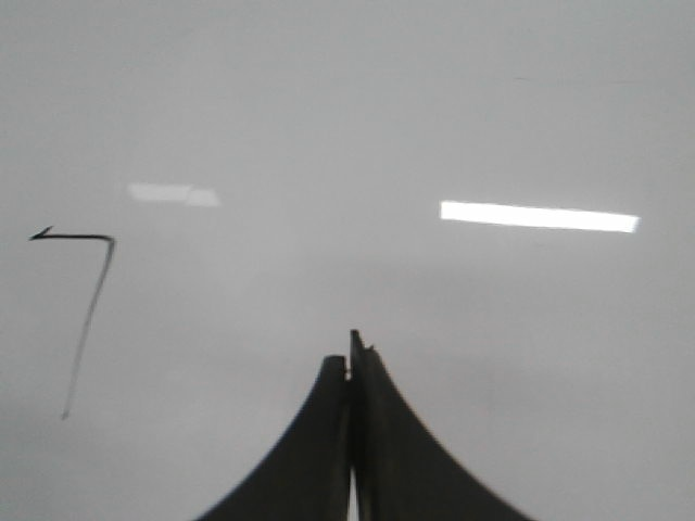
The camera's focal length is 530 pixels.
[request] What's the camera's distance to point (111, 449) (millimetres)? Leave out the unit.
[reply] 397
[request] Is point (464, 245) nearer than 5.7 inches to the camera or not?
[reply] no
